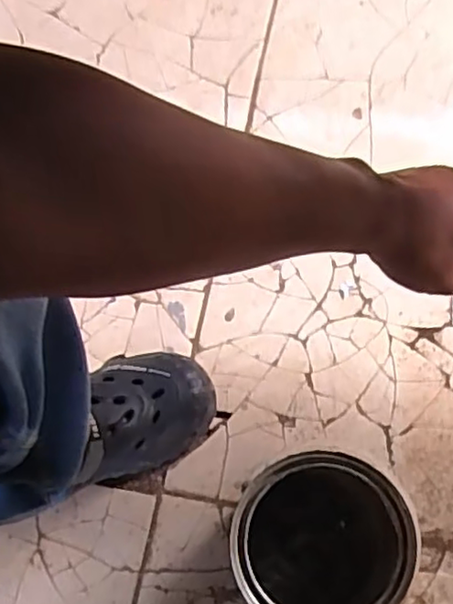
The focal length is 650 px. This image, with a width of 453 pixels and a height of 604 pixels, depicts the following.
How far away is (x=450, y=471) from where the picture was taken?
67.9cm

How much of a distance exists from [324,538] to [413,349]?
0.800 ft

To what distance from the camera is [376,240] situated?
1.185 ft

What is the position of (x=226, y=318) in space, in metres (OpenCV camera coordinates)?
(0.001, 0.024, 0.744)

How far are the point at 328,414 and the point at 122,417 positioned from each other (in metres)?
0.229

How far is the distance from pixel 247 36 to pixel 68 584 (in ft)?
2.354

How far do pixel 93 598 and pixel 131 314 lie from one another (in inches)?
12.07

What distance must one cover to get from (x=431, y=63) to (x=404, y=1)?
0.280ft

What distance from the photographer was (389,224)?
356 millimetres

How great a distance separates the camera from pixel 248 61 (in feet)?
3.059

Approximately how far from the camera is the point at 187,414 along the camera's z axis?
65.9 cm

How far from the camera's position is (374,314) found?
75.2cm

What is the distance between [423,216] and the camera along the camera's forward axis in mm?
366

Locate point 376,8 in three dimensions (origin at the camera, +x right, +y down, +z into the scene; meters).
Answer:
(0.196, -0.370, 0.893)

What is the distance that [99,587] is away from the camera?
62.8cm

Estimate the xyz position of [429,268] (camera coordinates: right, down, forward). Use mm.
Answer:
(120, -17, 385)

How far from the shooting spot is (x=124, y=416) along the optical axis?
638 millimetres

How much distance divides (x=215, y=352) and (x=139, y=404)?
119 mm
